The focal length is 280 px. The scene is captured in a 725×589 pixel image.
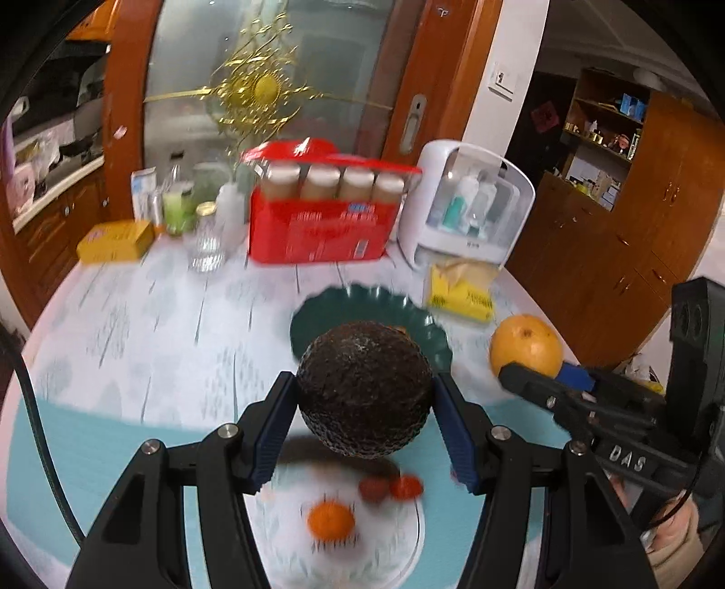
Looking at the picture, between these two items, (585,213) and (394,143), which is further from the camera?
(585,213)

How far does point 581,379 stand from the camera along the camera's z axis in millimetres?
147

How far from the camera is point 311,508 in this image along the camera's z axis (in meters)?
0.232

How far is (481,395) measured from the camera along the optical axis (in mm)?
392

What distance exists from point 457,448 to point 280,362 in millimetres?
318

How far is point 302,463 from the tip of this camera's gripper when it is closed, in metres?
0.205

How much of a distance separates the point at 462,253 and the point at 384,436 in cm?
53.3

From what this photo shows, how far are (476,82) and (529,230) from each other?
72.01 inches

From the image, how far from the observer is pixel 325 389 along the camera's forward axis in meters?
0.097

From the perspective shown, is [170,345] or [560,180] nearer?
[170,345]

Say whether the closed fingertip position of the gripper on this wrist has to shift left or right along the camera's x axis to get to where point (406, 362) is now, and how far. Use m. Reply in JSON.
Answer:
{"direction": "right", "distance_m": 0.017}

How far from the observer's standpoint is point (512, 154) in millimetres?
2318

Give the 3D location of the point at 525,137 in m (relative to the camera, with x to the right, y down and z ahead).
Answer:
(1.736, -1.787, 2.151)

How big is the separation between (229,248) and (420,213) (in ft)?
1.305

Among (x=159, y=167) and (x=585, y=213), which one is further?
(x=585, y=213)

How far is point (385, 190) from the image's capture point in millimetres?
483

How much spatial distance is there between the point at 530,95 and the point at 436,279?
3084 millimetres

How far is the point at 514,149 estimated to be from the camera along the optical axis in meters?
2.284

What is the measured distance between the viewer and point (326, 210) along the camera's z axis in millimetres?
459

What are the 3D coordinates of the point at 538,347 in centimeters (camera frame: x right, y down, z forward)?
(10.5, 2.4, 14.0)

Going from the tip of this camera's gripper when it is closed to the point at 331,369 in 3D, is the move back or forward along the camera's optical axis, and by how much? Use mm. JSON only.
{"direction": "back", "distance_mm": 32}

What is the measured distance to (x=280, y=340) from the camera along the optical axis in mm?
390

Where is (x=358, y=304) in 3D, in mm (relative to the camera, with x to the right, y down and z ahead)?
(-5, -5, 469)

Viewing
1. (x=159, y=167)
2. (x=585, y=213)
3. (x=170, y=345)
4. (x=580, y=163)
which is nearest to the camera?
(x=170, y=345)

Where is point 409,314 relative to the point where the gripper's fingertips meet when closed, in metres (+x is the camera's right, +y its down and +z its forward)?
(0.083, -0.022, 0.339)

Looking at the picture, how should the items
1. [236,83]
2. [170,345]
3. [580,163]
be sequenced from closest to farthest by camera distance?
[170,345] < [236,83] < [580,163]

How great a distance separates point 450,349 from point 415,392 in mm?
336
